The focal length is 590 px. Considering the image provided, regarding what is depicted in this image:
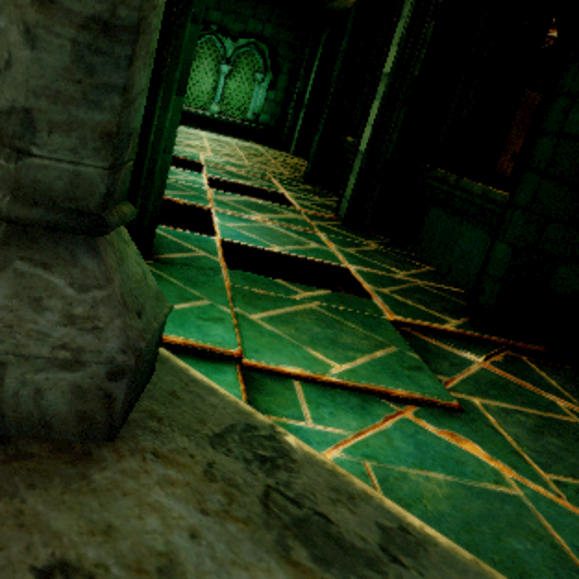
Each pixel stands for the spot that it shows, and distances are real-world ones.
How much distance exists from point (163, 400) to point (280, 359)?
1.81 m

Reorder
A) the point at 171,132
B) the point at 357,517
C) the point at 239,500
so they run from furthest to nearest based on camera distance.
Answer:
the point at 171,132 → the point at 357,517 → the point at 239,500

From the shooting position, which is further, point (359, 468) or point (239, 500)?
point (359, 468)

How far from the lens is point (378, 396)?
286 cm

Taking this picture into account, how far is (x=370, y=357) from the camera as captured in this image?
125 inches

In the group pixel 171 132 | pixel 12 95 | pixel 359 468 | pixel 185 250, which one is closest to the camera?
pixel 12 95

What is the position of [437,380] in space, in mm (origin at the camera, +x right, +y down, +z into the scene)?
(728, 460, 3166)

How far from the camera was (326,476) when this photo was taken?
3.18ft

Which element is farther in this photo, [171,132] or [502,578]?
[171,132]

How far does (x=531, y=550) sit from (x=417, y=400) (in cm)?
89

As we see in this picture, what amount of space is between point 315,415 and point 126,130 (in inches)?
72.7

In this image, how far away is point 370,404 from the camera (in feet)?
9.07

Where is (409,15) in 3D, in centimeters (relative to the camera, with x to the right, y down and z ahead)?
(118, -279, 622)

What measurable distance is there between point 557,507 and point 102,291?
2.20m

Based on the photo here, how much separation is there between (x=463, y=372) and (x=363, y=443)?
128cm

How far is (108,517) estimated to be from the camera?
73cm

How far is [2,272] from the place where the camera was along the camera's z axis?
78cm

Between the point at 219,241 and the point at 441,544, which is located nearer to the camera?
the point at 441,544

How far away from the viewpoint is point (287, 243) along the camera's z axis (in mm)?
5182

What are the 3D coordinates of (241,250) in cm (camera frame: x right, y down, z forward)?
(-39, -30, 453)

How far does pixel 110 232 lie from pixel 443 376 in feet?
9.15

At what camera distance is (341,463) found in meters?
2.22

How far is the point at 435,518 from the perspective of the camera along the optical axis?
208 centimetres
